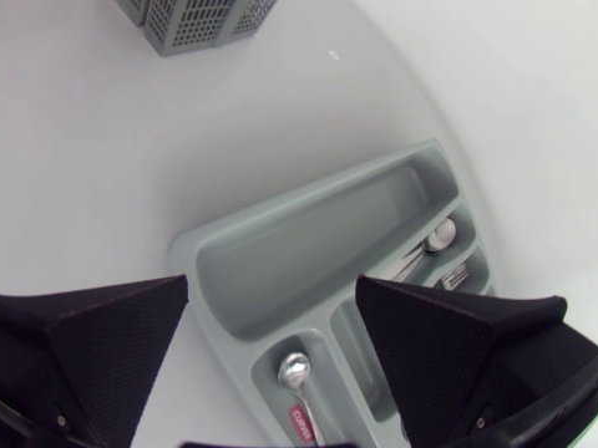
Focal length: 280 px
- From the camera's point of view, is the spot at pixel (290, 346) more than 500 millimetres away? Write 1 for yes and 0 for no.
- 0
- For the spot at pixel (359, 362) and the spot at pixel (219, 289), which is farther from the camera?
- It's the spot at pixel (359, 362).
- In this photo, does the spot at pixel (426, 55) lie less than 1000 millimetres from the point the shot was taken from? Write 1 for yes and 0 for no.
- 1
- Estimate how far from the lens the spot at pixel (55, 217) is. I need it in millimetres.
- 145 millimetres from the camera.
